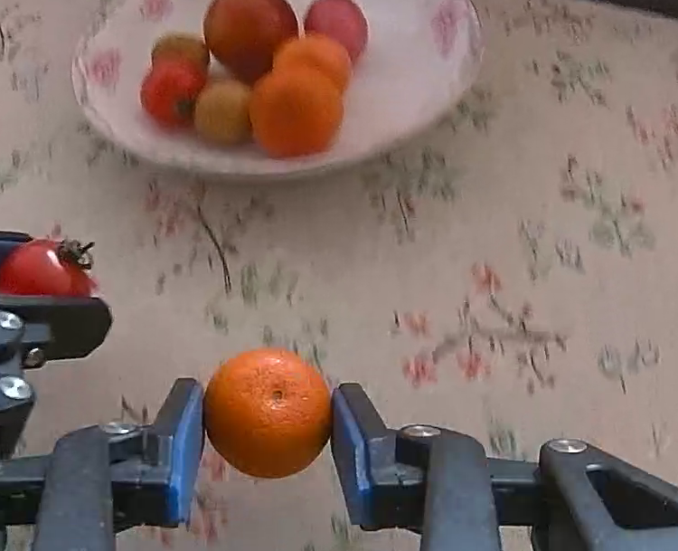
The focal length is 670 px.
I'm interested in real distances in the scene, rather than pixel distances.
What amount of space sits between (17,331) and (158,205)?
0.441ft

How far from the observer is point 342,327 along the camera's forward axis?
225mm

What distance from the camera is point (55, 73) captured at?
0.32 meters

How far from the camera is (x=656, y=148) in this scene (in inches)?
10.54

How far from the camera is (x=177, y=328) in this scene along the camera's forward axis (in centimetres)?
22.6

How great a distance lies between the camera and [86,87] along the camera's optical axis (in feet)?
0.85

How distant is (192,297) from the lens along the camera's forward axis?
23.4 centimetres

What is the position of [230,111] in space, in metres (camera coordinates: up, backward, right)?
(0.063, -0.254, -0.042)

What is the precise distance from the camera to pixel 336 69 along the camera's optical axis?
0.26 m

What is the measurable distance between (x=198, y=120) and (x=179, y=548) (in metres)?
0.16

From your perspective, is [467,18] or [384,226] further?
[467,18]

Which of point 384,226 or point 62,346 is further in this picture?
point 384,226

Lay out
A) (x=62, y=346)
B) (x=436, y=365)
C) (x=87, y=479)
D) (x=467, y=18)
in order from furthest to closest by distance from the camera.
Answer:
(x=467, y=18) → (x=436, y=365) → (x=62, y=346) → (x=87, y=479)

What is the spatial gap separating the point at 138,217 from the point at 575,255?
0.17m

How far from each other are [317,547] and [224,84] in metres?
0.18

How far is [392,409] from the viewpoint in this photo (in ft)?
0.68

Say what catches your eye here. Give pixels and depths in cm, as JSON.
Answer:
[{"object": "small orange", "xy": [269, 412], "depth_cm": 12.8}]

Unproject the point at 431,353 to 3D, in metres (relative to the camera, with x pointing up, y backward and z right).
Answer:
(-0.025, -0.218, 0.030)
